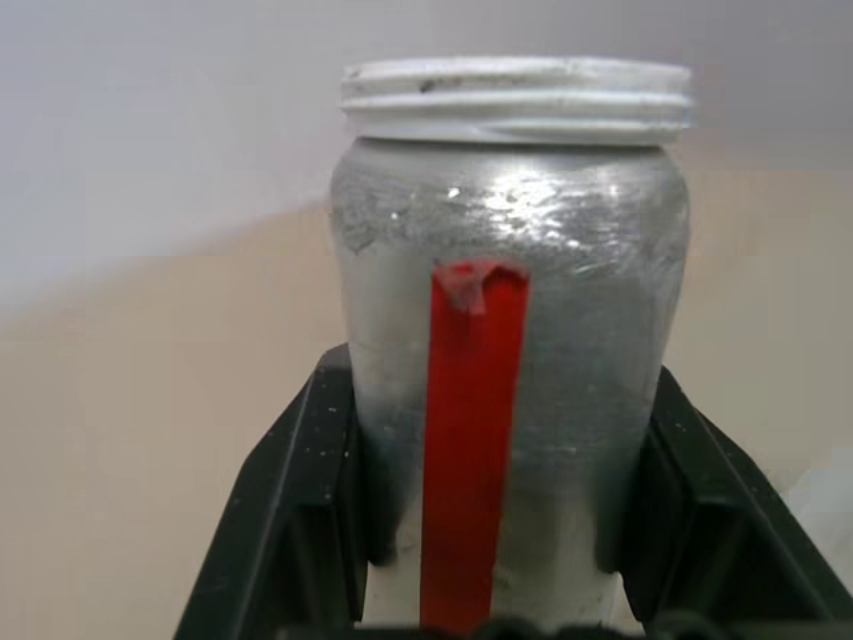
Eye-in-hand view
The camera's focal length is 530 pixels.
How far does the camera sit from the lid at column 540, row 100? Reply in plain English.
The lid at column 540, row 100 sits 2.1 inches from the camera.
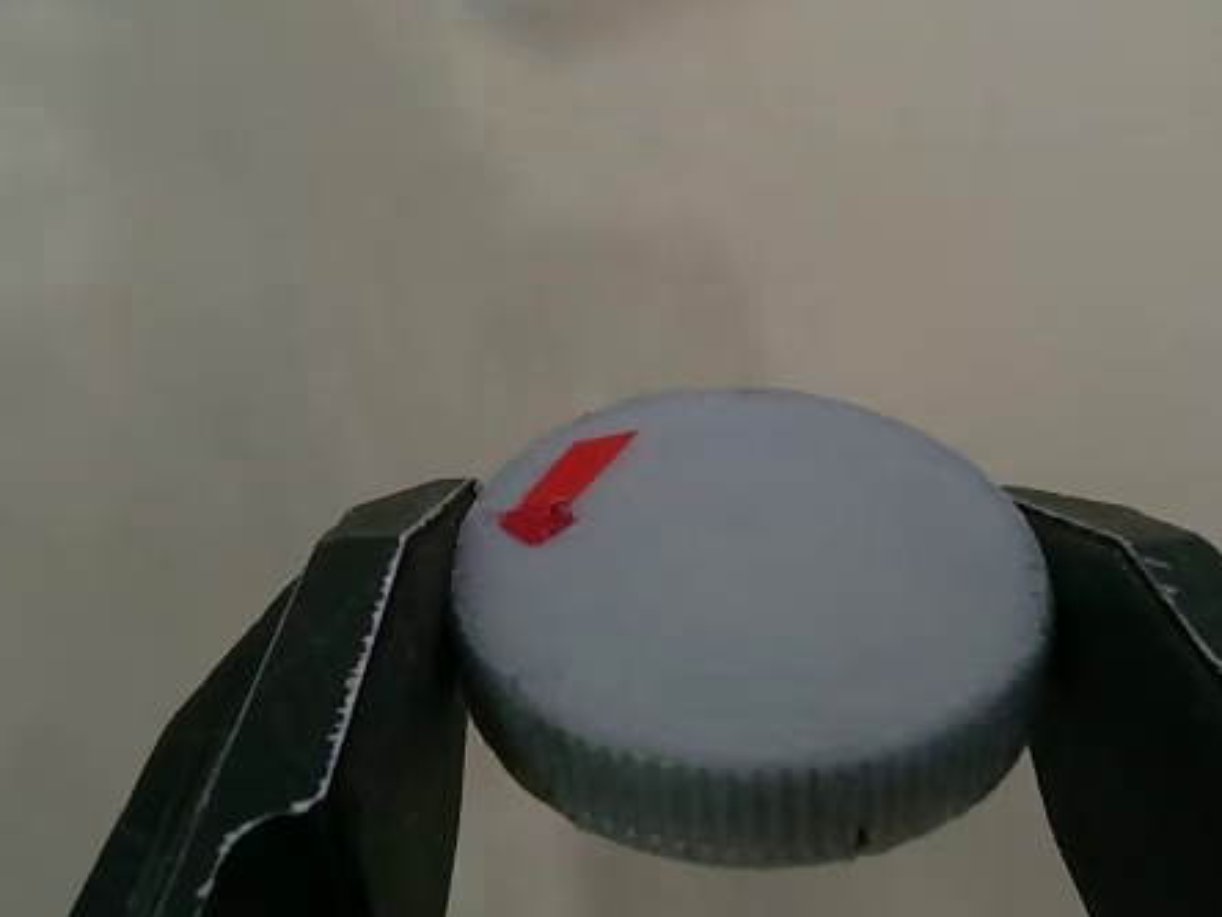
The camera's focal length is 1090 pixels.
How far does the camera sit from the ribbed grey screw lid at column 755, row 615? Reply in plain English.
The ribbed grey screw lid at column 755, row 615 sits 3.1 inches from the camera.
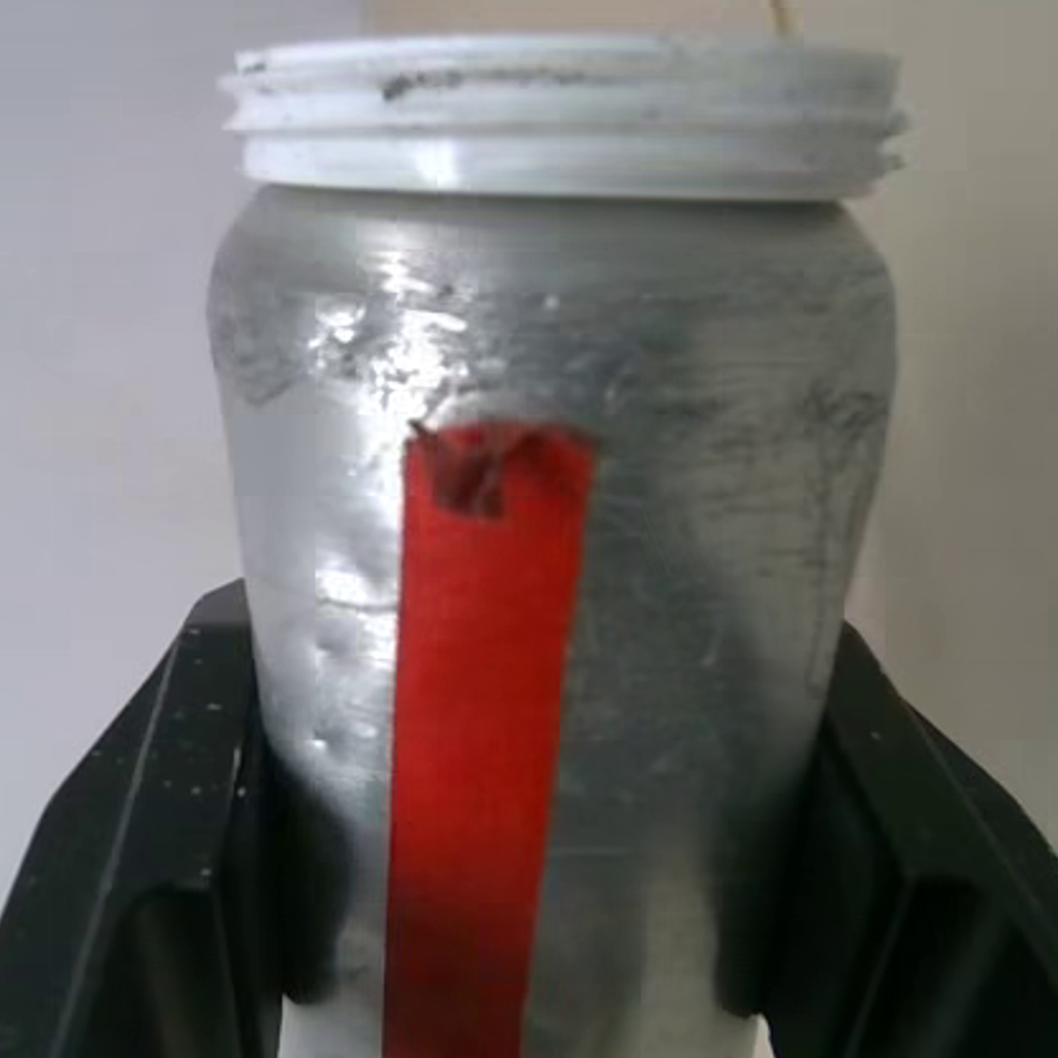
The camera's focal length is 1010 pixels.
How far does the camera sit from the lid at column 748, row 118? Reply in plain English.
The lid at column 748, row 118 sits 2.1 inches from the camera.
